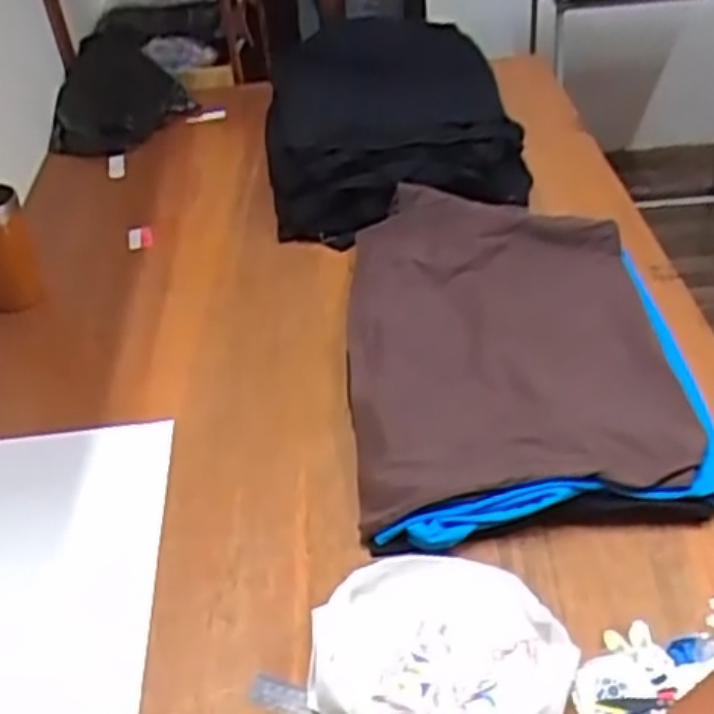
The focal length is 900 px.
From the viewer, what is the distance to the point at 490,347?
1.025 metres

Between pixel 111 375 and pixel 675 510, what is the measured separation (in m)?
0.697

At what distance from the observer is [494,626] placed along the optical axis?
0.729 m

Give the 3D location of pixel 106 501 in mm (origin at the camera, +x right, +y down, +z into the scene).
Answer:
(-283, 163, 1015)

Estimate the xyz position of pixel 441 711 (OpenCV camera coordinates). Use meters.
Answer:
(0.064, 0.270, 0.670)

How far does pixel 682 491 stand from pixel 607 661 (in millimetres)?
185

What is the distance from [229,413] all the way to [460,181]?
50.6 centimetres

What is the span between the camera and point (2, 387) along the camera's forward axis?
1.217m

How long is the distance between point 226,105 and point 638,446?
3.417 ft

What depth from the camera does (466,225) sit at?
1.170 m

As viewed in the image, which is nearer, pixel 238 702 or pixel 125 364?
pixel 238 702

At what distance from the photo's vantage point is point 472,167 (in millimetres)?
1287

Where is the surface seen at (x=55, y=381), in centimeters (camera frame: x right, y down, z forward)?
(-41.2, 3.4, 123.4)

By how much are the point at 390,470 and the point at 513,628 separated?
18.9 centimetres

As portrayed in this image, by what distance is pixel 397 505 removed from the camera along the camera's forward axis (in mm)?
795

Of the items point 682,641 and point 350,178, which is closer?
point 682,641

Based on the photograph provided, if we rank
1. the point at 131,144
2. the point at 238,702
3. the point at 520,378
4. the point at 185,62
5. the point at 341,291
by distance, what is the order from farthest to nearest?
the point at 185,62, the point at 131,144, the point at 341,291, the point at 520,378, the point at 238,702

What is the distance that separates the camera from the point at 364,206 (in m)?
1.228

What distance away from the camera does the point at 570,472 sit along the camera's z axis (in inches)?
31.48

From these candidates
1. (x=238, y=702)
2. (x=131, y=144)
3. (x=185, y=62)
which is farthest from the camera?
(x=185, y=62)

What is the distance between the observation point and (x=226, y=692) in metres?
0.705

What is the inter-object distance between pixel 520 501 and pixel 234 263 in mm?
638
